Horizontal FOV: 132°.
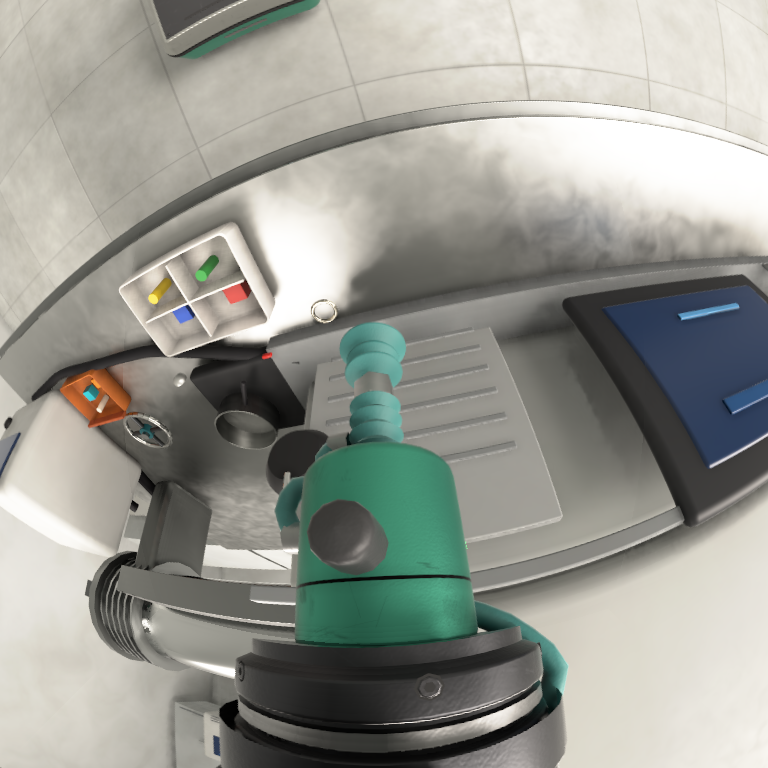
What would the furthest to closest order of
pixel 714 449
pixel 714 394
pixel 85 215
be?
pixel 85 215 > pixel 714 394 > pixel 714 449

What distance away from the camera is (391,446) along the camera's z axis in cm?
7.1

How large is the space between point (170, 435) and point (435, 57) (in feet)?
4.423

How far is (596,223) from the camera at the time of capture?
36.3 cm

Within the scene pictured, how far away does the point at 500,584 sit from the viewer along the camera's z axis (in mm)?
203

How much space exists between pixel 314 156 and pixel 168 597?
2.347 feet

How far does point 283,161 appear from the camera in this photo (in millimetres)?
337

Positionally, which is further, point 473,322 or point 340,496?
point 473,322

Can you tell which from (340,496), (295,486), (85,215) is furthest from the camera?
(85,215)

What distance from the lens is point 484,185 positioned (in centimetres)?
33.8

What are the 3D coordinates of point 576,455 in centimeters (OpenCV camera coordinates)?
(21.7, 8.1, 32.5)

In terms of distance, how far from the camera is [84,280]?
0.367m

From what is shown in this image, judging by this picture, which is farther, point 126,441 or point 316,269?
point 126,441

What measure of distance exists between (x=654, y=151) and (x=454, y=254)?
0.350 meters

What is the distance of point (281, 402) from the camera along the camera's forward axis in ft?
1.820

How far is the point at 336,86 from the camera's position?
776 millimetres

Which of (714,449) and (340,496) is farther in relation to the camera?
(714,449)

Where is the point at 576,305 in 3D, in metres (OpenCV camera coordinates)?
(0.244, -0.100, 0.365)

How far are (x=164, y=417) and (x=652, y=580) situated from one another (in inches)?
33.67

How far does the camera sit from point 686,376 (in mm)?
249

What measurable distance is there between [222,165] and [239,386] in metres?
0.967

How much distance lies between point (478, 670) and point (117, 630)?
1.012 metres

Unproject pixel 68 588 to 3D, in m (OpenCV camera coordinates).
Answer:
(-2.210, 1.433, 1.237)
